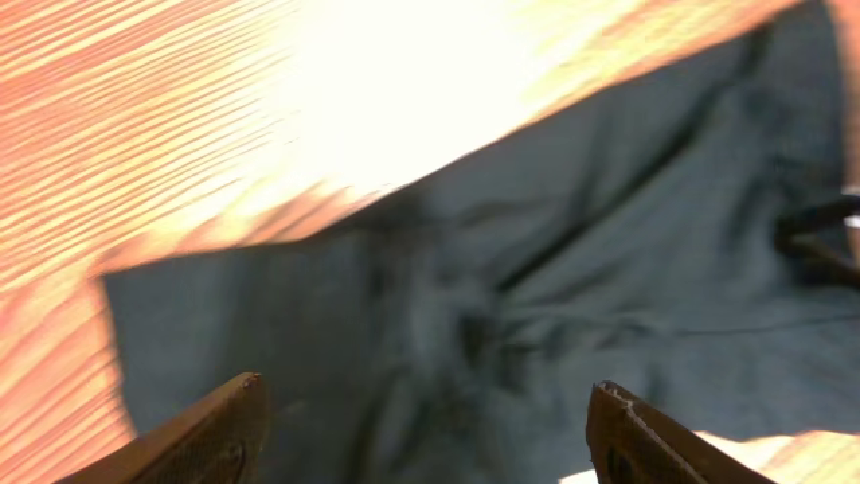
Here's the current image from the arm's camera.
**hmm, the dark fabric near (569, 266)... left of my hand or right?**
Right, as far as I can tell.

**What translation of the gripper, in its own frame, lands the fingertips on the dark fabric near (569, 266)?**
The gripper should go 78 millimeters right, 49 millimeters down and 146 millimeters forward.

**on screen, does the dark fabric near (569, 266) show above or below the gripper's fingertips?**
The dark fabric near (569, 266) appears above the gripper's fingertips in the photo.

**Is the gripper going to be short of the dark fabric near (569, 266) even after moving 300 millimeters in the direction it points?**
no

